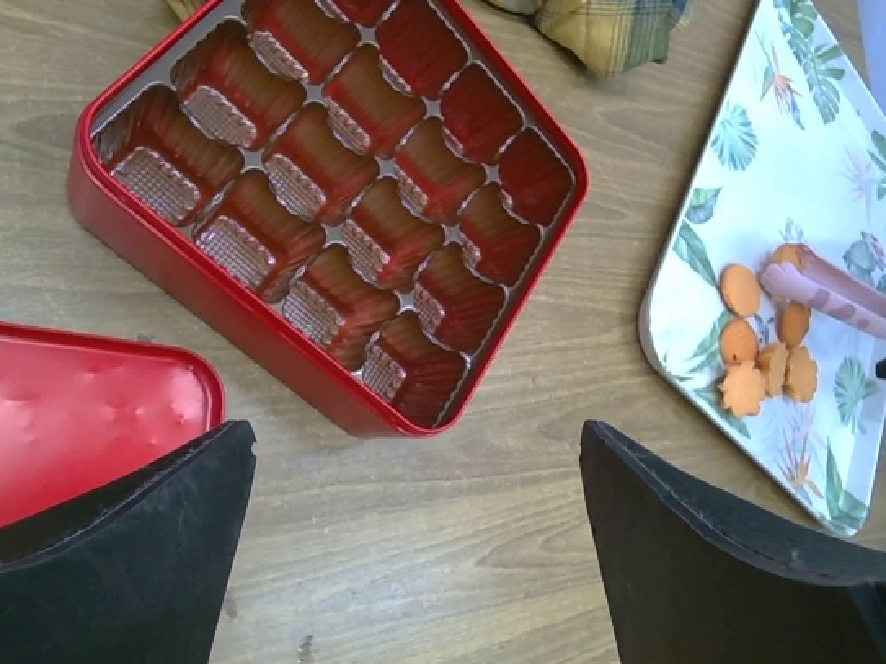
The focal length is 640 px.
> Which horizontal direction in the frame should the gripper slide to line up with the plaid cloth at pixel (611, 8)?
Right.
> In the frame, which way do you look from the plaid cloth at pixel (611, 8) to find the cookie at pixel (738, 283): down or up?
Down.
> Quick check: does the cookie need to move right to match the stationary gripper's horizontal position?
No.
